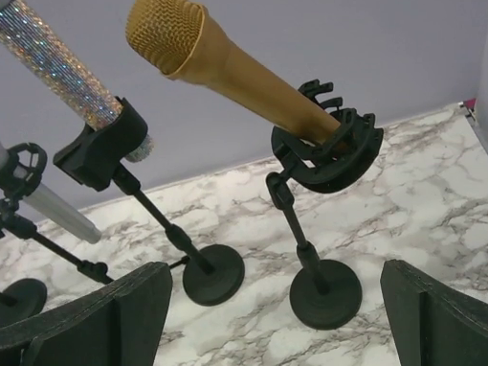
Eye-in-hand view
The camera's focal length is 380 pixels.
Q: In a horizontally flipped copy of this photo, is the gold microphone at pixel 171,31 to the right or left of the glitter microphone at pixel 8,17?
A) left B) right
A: A
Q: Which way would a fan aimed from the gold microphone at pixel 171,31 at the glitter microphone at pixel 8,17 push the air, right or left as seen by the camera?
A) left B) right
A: A
